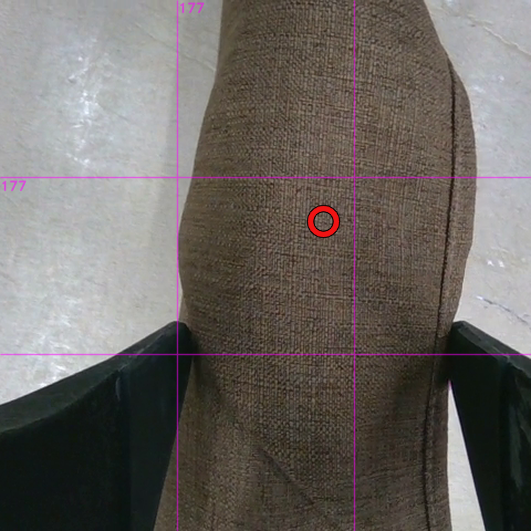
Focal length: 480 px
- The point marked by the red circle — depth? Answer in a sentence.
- The point marked by the red circle sits 12.1 centimetres from the camera.
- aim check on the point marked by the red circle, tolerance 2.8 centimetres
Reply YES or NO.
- NO
